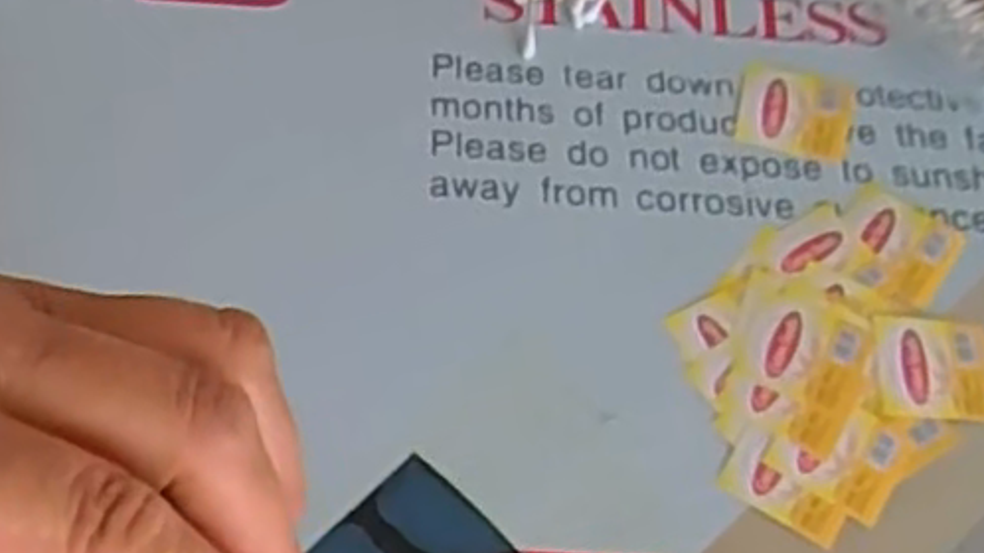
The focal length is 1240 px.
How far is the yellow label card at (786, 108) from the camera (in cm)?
49.7
